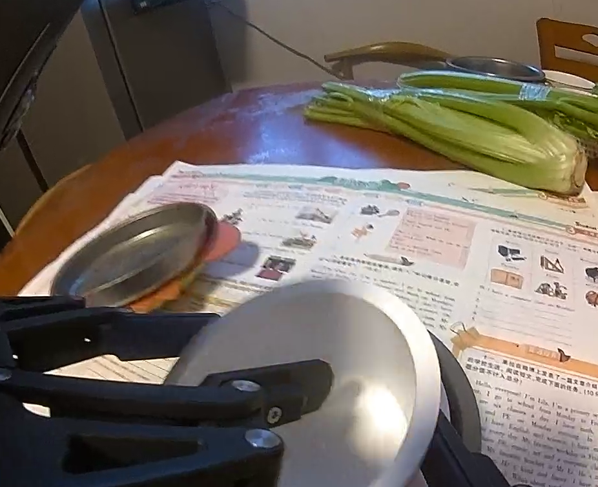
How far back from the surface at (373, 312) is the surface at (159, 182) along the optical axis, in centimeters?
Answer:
35.8 centimetres
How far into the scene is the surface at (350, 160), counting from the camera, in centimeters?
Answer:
44.6 centimetres
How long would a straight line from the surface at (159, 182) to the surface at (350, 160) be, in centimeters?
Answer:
24.5 centimetres
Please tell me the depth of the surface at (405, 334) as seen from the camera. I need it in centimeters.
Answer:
12.3 centimetres
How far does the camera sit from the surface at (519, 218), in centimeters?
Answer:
31.0 centimetres
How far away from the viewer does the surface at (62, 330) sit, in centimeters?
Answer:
11.9 centimetres
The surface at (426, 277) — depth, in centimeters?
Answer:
26.7 centimetres
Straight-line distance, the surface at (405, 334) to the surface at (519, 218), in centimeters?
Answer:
25.2 centimetres
